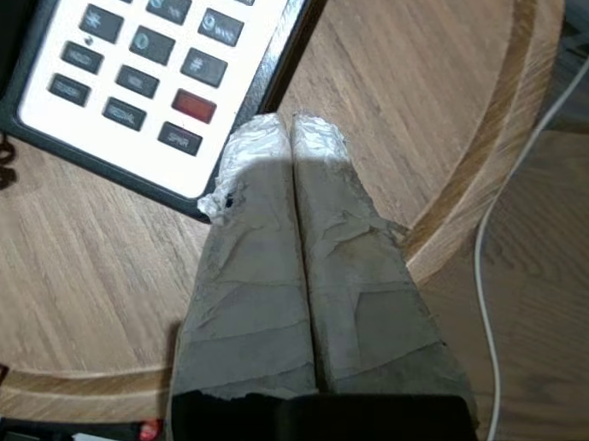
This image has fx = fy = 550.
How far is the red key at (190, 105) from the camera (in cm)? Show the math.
Actual size ≈ 1.5 cm
Opposite edges: (174, 98), (212, 114)
Size in pixels = √((212 - 174)² + (114 - 98)²) = 41 px
Distance from the camera = focal length · actual size / size in pixels = 550 · 1.5 / 41 = 20.1 cm
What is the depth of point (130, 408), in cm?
21.9
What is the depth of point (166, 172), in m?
0.202
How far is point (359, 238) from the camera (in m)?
0.093
